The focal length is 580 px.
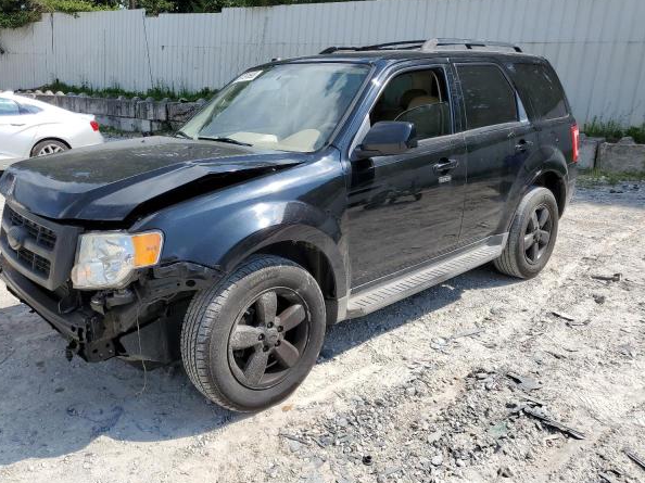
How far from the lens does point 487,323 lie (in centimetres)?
437

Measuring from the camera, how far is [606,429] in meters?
3.09

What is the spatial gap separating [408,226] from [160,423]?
1950 mm

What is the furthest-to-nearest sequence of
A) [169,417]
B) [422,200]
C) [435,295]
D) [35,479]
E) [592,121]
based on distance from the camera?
[592,121] > [435,295] > [422,200] > [169,417] > [35,479]

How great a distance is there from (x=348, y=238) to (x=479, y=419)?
48.9 inches

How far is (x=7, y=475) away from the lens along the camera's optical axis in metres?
2.71

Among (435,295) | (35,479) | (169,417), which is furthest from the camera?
(435,295)

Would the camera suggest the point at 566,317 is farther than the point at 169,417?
Yes

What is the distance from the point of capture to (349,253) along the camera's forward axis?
11.5ft

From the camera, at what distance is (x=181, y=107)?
13.3 metres

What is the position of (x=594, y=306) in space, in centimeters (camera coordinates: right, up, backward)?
(216, -52, -467)

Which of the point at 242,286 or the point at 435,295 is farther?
the point at 435,295

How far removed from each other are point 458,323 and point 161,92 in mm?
13221

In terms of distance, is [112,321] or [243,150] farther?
[243,150]

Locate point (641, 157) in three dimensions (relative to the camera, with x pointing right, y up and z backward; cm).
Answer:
(499, 131, -918)

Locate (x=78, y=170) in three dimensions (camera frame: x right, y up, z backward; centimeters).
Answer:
(-133, 39, -318)

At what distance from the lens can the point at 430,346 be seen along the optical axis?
157 inches

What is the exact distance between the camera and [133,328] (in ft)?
9.24

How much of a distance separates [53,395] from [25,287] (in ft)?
2.16

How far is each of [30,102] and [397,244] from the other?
306 inches

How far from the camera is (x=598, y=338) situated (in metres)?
4.13

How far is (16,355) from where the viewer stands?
3756 millimetres

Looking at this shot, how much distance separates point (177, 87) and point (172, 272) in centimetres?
1374
